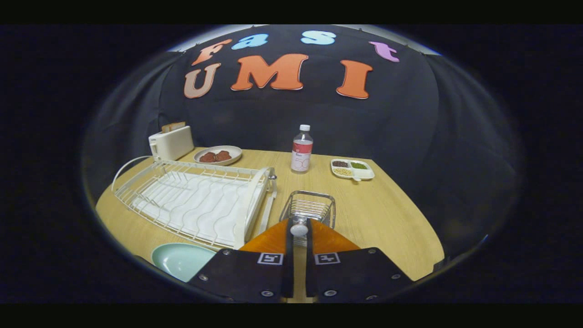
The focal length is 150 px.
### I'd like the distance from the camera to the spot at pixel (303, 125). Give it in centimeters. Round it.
41 cm

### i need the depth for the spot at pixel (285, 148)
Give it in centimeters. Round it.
69 cm

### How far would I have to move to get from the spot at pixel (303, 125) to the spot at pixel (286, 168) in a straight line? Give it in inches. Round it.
7 in

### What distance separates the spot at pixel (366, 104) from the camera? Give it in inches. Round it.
23 in

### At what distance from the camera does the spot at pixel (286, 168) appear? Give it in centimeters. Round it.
50 cm

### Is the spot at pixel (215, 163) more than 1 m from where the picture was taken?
no

